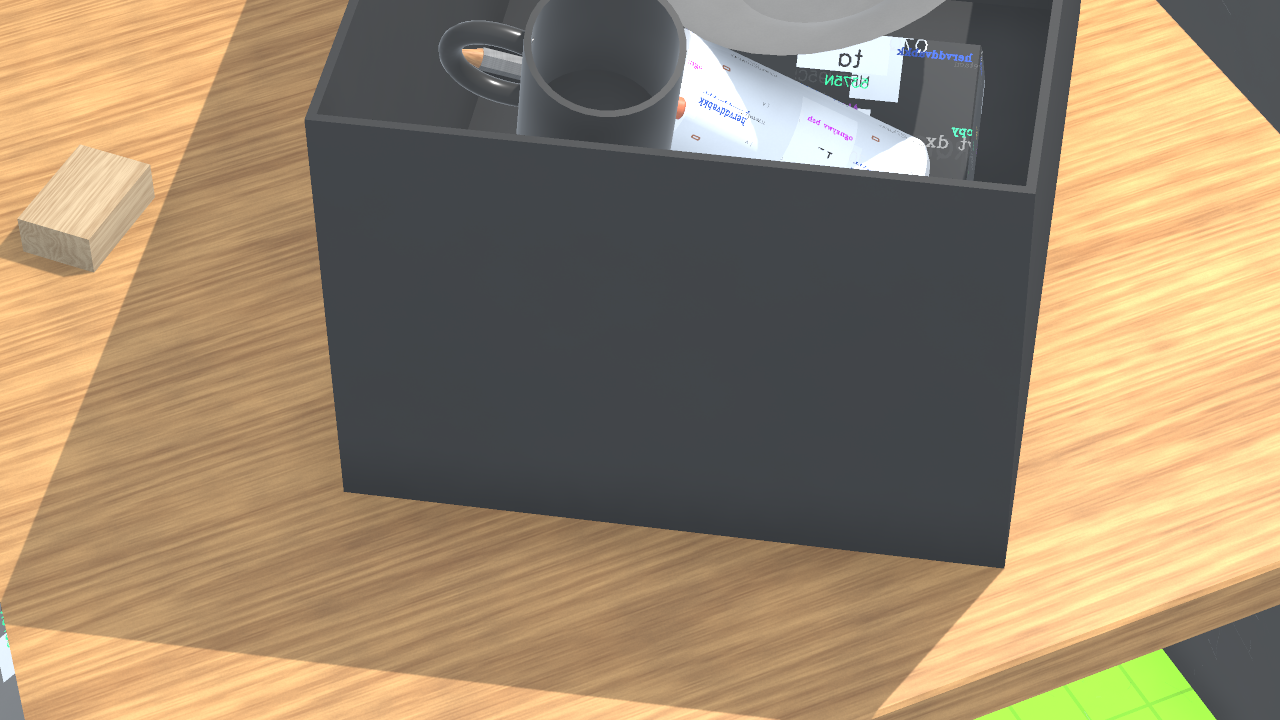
- Estimate the distance from the camera to the mug at 584,69.
- 1.54 m
- What's the spatial distance between the block at 86,208 and the mug at 584,69?
- 0.30 m
- From the camera's point of view, is the point at 1087,713 or the point at 884,405 farther away?
- The point at 1087,713
- Tell me the distance from the camera to the point at 883,134.
- 1.61 m
- How far off is the block at 86,208 from whoever took this picture?
- 1.71 m
- Camera-to-point at 780,447 range?
- 1.53 m
